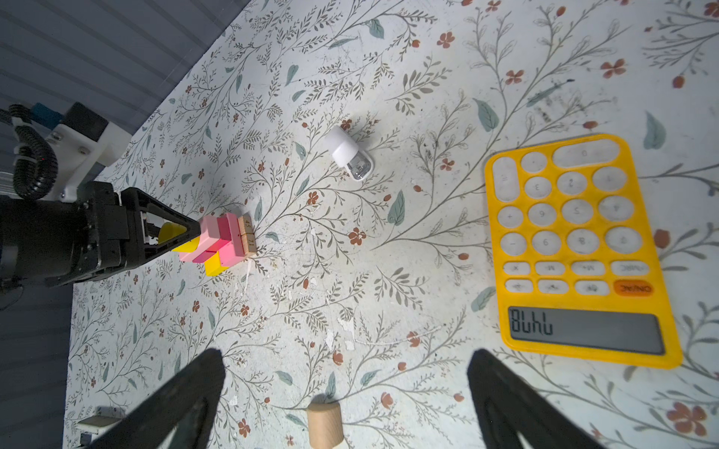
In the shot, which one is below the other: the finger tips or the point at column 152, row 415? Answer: The point at column 152, row 415 appears below the finger tips in the shot.
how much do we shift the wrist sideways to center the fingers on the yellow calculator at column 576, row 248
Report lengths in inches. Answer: Maybe 6.1 inches right.
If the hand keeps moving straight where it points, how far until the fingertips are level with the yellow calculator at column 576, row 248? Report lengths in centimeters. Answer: The yellow calculator at column 576, row 248: 7.9 centimeters.
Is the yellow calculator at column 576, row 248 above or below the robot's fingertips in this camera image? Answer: The yellow calculator at column 576, row 248 appears above the robot's fingertips in the camera image.
